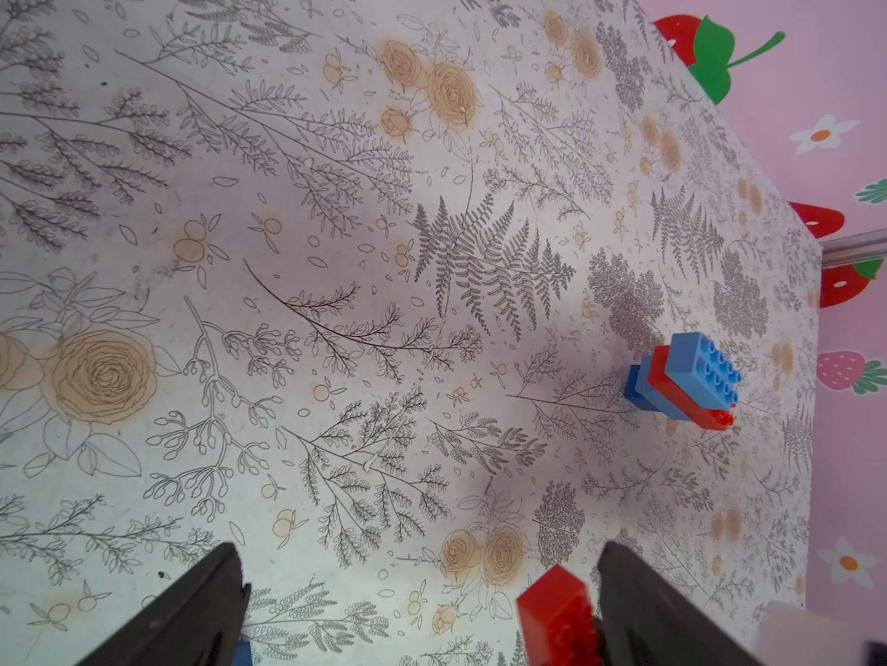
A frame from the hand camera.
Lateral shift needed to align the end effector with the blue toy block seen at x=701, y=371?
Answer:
Just about 19.6cm to the right.
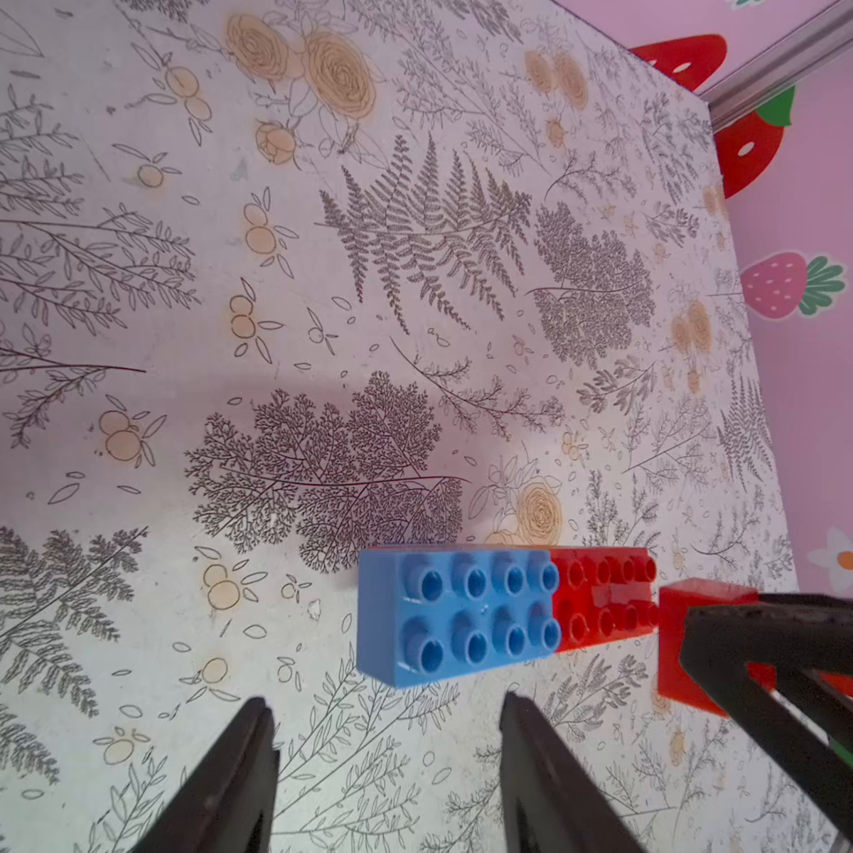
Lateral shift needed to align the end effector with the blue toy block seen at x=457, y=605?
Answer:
Just about 1.7cm to the right.
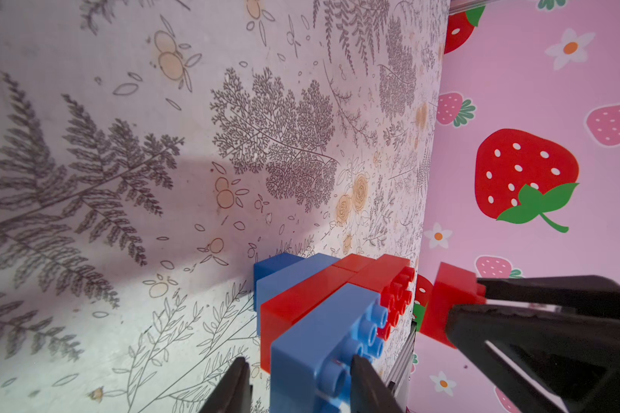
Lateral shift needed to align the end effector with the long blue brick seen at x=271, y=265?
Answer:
Just about 2.1cm to the left.
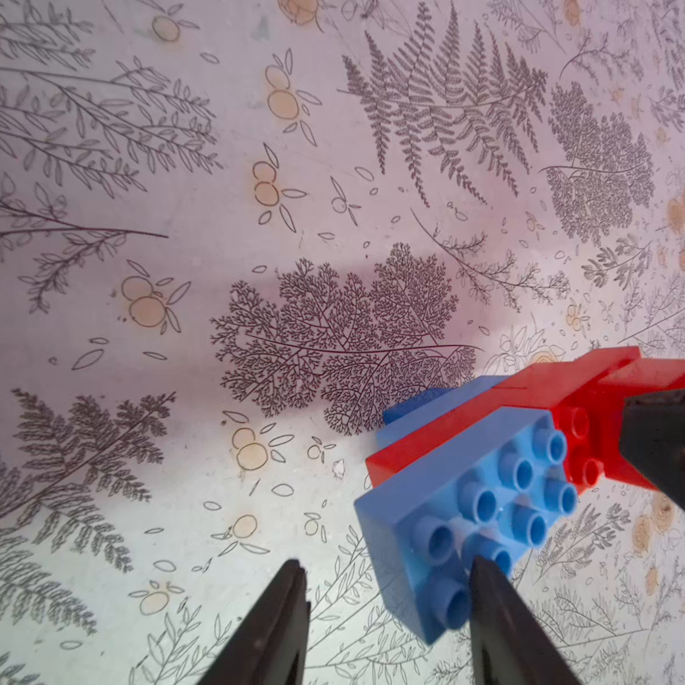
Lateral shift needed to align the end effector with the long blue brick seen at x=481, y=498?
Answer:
Just about 2.1cm to the right.
